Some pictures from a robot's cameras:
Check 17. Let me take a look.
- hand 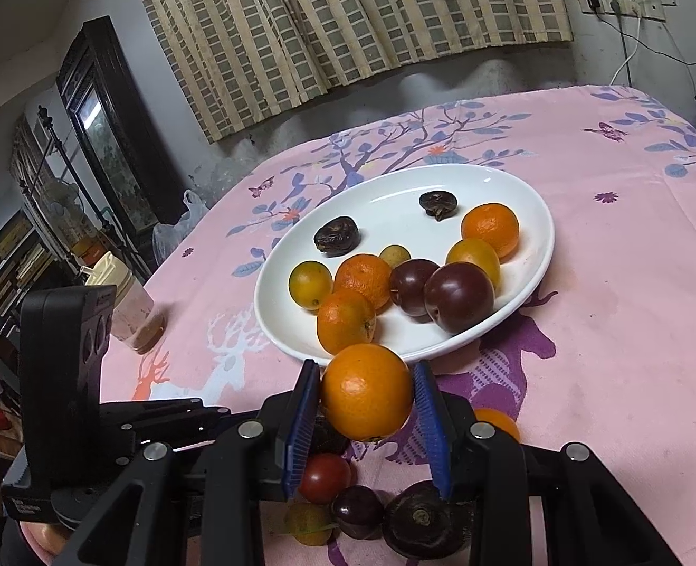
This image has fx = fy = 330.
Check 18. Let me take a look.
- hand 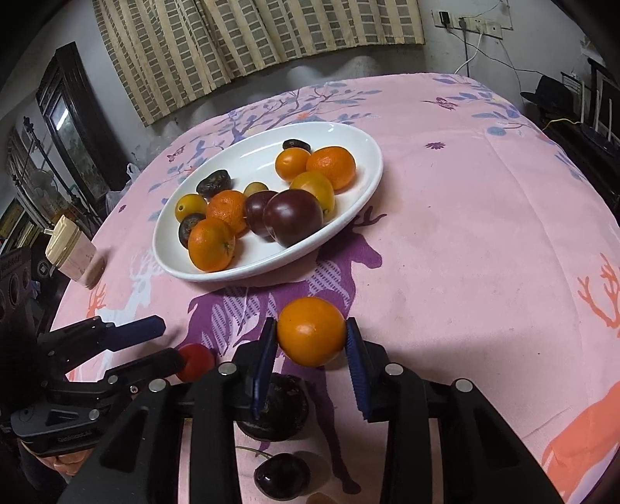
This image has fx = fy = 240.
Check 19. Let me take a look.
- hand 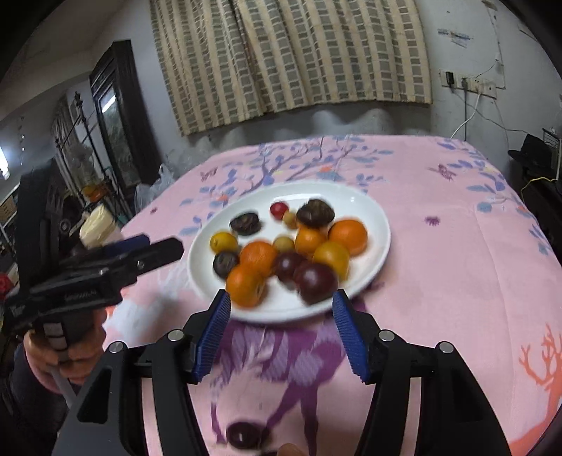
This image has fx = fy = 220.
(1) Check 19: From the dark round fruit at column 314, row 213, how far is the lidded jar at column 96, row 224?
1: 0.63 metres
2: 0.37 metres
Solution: 2
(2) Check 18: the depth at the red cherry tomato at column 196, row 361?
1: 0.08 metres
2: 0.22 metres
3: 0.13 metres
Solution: 3
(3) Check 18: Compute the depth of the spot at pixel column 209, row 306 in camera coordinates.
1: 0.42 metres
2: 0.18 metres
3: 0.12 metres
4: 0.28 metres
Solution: 2
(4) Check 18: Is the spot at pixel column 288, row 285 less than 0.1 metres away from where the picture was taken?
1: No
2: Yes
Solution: 1
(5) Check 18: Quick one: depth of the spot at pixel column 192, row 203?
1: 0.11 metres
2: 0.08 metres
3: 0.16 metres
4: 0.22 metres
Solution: 4
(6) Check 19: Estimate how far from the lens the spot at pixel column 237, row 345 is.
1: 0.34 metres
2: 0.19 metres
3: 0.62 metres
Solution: 2
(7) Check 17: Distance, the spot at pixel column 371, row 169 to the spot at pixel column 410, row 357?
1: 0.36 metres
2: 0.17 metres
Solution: 1
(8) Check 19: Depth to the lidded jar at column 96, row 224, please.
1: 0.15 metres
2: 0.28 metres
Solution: 2
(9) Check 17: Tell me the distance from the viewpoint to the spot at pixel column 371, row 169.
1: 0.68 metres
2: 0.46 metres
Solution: 2
